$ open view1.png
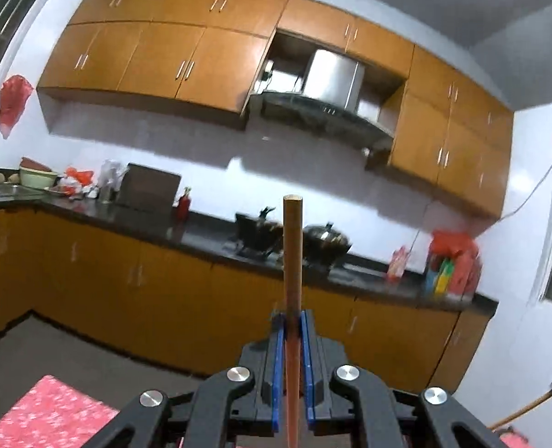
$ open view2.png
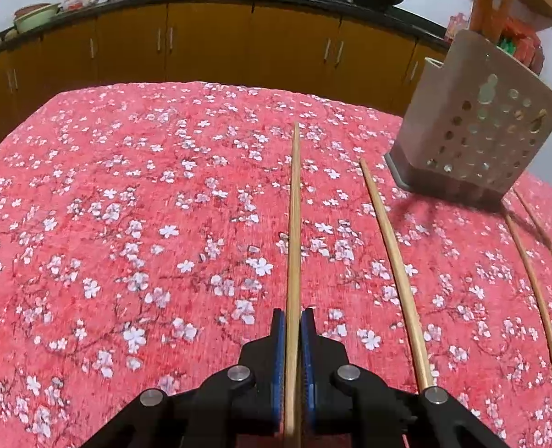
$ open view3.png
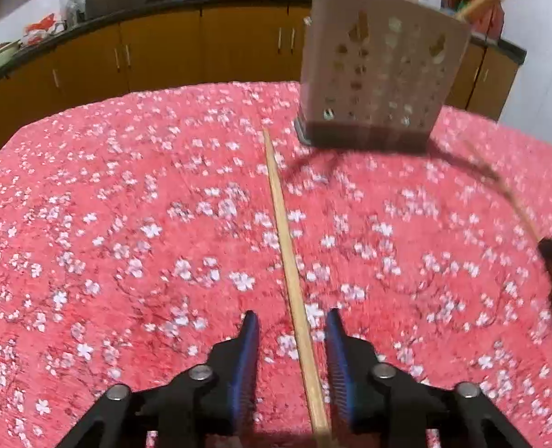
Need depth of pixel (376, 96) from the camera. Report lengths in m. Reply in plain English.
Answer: The depth at pixel (376, 96) is 0.2 meters.
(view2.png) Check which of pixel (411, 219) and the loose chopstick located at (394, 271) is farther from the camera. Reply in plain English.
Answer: Of the pair pixel (411, 219) and the loose chopstick located at (394, 271), the one farther out is pixel (411, 219).
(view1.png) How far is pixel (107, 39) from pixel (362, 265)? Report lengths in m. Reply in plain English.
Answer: Going straight from pixel (107, 39) to pixel (362, 265) covers 2.5 meters.
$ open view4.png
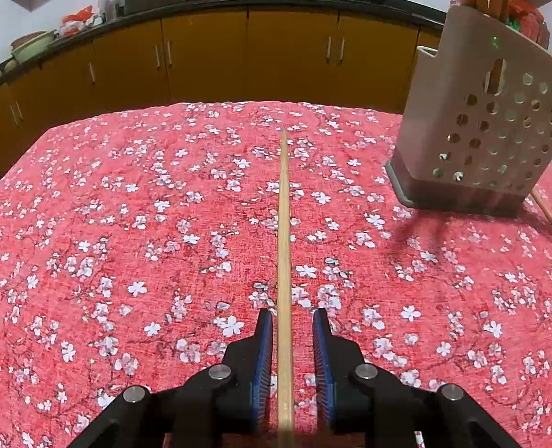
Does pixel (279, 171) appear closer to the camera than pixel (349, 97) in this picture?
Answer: yes
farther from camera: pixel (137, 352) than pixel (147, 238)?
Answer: no
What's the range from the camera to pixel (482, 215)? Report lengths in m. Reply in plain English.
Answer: Pixel (482, 215) sits 0.2 meters from the camera.
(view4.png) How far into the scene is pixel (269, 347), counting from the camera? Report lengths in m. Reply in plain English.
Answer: The range from the camera to pixel (269, 347) is 0.1 meters.
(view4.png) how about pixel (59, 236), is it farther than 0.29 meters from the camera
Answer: no
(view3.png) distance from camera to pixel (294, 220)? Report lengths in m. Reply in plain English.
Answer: From the lens, pixel (294, 220) is about 0.2 meters away.
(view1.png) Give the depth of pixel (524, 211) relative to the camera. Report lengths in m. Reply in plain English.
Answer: Pixel (524, 211) lies at roughly 1.5 meters from the camera.
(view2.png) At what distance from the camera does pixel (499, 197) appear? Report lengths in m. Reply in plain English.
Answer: The depth of pixel (499, 197) is 0.2 meters.
